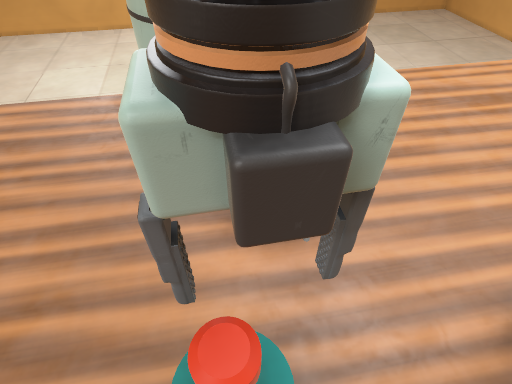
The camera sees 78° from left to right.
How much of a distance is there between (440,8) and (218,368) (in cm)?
478.8

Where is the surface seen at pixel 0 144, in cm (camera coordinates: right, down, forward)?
(-42.9, -8.0, 52.9)

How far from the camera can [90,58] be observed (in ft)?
8.969

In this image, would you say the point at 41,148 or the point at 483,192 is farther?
the point at 41,148

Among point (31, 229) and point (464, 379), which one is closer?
point (464, 379)

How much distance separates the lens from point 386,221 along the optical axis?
410 millimetres

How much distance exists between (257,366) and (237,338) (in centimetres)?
1.3

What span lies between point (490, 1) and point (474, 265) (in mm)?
4024

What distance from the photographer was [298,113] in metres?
0.079

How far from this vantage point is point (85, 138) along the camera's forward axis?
540mm

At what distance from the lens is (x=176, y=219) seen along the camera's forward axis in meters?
0.413

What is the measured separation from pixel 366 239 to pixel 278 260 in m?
0.115

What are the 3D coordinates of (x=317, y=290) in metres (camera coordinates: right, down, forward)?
(0.067, 0.107, 0.342)

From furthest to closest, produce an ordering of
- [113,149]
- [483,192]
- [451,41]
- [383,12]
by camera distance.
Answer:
1. [383,12]
2. [451,41]
3. [113,149]
4. [483,192]

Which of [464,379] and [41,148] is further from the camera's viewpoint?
[41,148]

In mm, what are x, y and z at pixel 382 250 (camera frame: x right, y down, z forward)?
(152, 70, 378)

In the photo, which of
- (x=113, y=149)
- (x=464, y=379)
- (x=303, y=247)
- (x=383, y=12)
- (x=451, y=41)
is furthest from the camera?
(x=383, y=12)

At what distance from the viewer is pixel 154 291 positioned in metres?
0.341

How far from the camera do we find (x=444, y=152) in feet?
1.680

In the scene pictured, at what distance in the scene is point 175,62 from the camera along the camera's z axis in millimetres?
81

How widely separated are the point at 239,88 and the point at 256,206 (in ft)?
0.100

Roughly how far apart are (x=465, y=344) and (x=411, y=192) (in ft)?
0.678

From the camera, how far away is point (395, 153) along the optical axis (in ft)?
1.674
